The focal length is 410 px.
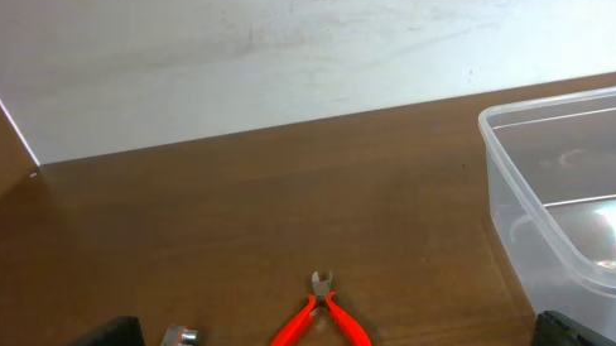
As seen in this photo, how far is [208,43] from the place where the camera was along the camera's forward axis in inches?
22.92

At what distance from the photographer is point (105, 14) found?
57.7 cm

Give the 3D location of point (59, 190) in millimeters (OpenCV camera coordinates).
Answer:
(-350, 25, 606)

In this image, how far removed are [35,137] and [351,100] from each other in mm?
501

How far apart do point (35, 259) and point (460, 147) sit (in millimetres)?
486

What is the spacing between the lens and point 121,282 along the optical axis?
0.393 m

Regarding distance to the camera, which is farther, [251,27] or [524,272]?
[251,27]

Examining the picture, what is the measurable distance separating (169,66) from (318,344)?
1.528ft

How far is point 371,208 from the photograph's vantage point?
1.317 ft

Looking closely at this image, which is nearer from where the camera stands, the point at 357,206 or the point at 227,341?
the point at 227,341

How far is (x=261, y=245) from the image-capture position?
0.391m

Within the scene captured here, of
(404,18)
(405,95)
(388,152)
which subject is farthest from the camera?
(405,95)

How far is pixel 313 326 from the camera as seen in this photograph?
11.64 inches

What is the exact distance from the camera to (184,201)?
497 mm

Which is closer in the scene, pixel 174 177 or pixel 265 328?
pixel 265 328

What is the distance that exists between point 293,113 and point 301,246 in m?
0.291

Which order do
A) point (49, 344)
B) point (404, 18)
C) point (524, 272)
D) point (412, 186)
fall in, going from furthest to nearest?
point (404, 18)
point (412, 186)
point (49, 344)
point (524, 272)

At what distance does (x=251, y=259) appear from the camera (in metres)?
0.378

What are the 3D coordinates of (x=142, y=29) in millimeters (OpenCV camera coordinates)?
(-224, -194, 582)

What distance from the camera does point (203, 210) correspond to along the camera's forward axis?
18.50 inches

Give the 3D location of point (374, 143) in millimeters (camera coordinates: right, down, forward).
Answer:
(85, -37, 519)

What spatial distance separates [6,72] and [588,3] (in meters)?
0.810

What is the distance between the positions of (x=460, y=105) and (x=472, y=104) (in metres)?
0.017
